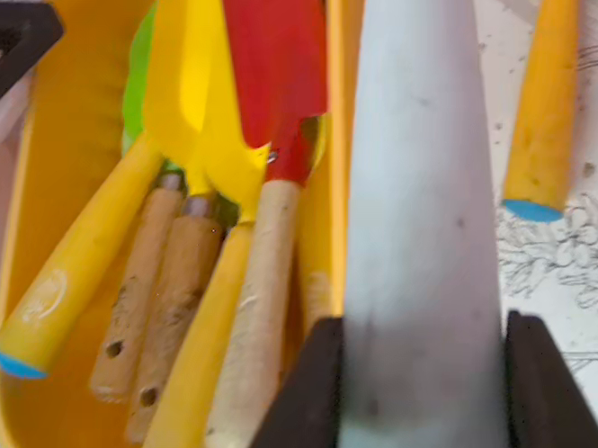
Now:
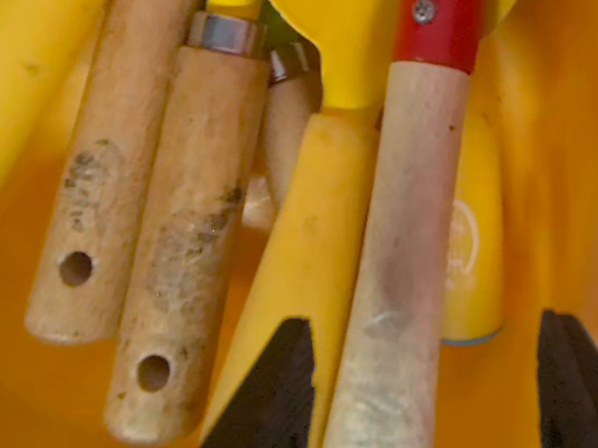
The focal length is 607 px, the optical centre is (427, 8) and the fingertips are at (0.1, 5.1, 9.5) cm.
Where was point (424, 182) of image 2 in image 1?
[270, 234]
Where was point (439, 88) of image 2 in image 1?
[278, 190]
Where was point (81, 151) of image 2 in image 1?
[122, 285]
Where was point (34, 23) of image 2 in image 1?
[104, 218]
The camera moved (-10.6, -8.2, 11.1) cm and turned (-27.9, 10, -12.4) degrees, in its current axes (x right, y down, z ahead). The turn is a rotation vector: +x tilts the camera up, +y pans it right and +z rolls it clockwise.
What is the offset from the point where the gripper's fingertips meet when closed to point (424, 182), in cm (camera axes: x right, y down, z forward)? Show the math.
In image 1: (270, 234)
Lens distortion: small
Without the rotation = (270, 234) rotated by (27.9, -10, 12.4) degrees = (145, -117)
Shift in y = -117 - 182 = -299 px
Pixels from centre = -117 - 8 = -125 px
Depth = (focal length * move down - pixels from centre * move ahead) / shift = (607 * (-8.2) - (-125) * 11.1) / (-299) = (-4977.4 - (-1387.5)) / (-299) = -3589.9 / (-299) = 12.0 cm
Right of the camera ~ -0.1 cm
Down from the camera ~ 3.2 cm
Offset = (right, down, depth) - fingertips = (-0.1, 3.2, 12.0) - (0.1, 5.1, 9.5) = (-0.2, -1.9, 2.5) cm
Between the fingers? no
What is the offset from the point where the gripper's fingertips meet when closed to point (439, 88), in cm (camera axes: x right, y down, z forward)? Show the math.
In image 1: (278, 190)
Lens distortion: small
Without the rotation = (278, 190) rotated by (27.9, -10, 12.4) degrees = (156, -160)
Shift in x = 156 - 439 = -283 px
Pixels from centre = 156 - 427 = -271 px
Depth = (focal length * move right - pixels from centre * move ahead) / shift = (607 * (-10.6) - (-271) * 11.1) / (-283) = (-6434.2 - (-3008.1)) / (-283) = -3426.1 / (-283) = 12.1 cm
Right of the camera = (x - centre x) * depth / focal length = (439 - 427) * 12.1 / 607 = 0.2 cm
Down from the camera = (y - centre y) * depth / focal length = (88 - 8) * 12.1 / 607 = 1.6 cm
Offset = (right, down, depth) - fingertips = (0.2, 1.6, 12.1) - (0.1, 5.1, 9.5) = (0.1, -3.5, 2.6) cm
Between the fingers? no
